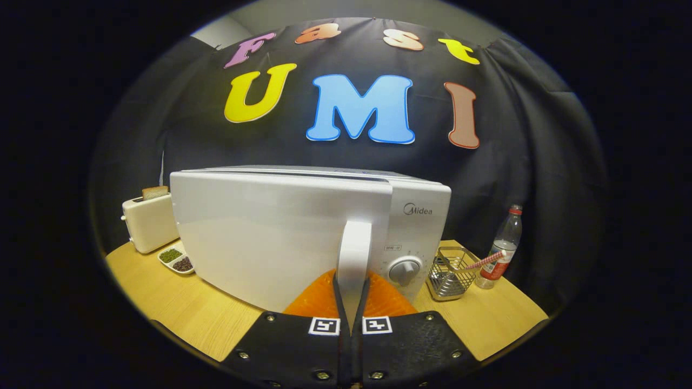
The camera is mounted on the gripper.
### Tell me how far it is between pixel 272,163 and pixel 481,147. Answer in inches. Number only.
28.3

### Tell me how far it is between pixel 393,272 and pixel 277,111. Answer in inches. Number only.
24.3

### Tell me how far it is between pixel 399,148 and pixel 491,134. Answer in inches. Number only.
15.3

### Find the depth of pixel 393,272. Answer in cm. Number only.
17.0

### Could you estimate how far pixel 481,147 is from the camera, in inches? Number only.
18.3

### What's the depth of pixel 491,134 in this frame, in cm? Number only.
44.6

